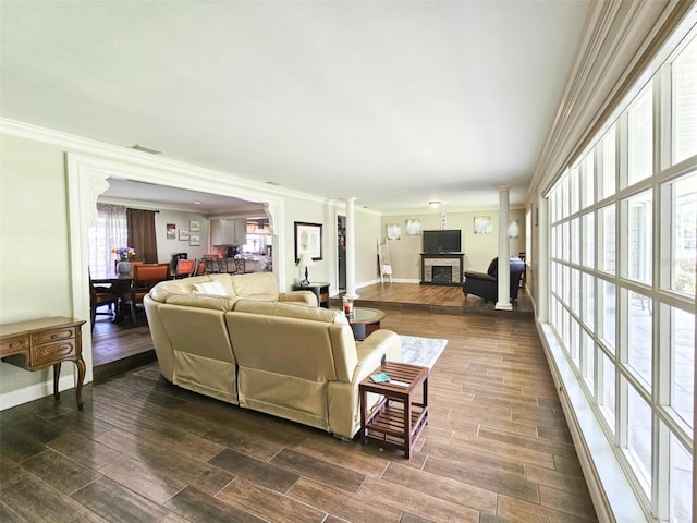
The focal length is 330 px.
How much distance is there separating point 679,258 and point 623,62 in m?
0.80

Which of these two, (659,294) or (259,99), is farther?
(259,99)

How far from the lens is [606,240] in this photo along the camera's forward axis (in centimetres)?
190

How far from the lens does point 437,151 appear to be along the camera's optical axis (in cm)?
371

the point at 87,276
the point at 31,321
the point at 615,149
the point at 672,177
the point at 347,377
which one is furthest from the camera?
the point at 87,276

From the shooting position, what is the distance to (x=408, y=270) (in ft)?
34.0

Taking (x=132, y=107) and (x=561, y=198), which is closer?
(x=132, y=107)

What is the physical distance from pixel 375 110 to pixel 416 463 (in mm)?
2438

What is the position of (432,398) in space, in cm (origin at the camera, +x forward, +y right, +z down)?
(288, 73, 118)

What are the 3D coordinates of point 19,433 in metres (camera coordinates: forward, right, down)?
(2.36, -2.33, 1.21)

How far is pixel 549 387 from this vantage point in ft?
9.95

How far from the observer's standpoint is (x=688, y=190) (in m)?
1.04

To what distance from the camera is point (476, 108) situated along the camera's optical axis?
2535mm

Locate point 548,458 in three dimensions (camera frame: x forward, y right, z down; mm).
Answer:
(2029, 1216, 1196)

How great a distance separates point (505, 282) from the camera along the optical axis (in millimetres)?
5938

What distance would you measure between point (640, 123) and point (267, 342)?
2329mm

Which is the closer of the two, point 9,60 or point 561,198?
point 9,60

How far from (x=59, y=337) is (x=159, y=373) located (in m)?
1.10

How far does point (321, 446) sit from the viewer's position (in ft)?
7.16

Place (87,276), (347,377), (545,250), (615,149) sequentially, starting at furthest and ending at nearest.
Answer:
(545,250) → (87,276) → (347,377) → (615,149)

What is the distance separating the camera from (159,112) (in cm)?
254

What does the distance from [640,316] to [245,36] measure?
2204 mm

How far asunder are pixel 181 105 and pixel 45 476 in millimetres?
2471
